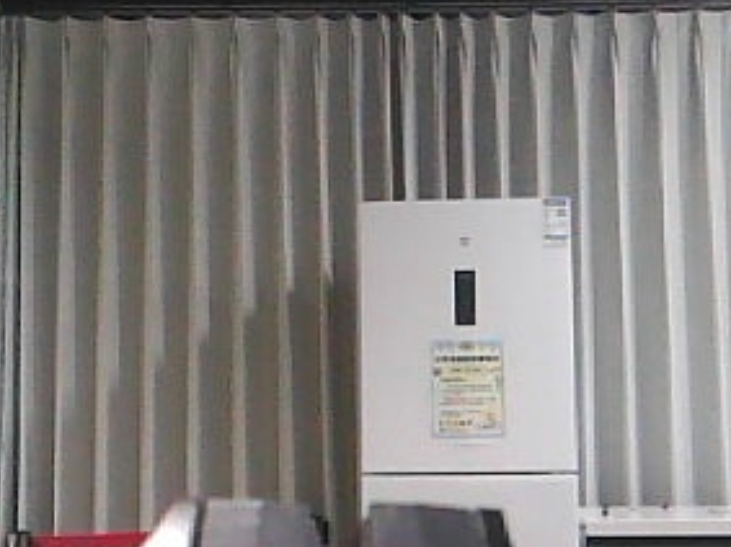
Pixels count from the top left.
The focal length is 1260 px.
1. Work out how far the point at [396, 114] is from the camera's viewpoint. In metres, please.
The point at [396, 114] lies at roughly 4.28 metres from the camera.
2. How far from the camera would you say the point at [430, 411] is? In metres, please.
The point at [430, 411] lies at roughly 3.42 metres from the camera.
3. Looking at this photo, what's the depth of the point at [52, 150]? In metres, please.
Seen from the camera, the point at [52, 150] lies at a depth of 4.23 metres.
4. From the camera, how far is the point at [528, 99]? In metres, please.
The point at [528, 99] lies at roughly 4.28 metres from the camera.
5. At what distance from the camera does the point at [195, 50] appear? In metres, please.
From the look of it, the point at [195, 50] is 4.30 metres from the camera.
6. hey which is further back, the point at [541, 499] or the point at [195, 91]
Depth comparison of the point at [541, 499] and the point at [195, 91]: the farther is the point at [195, 91].
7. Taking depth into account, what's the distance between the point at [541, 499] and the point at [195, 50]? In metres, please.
Between the point at [541, 499] and the point at [195, 50], the distance is 1.95 metres.
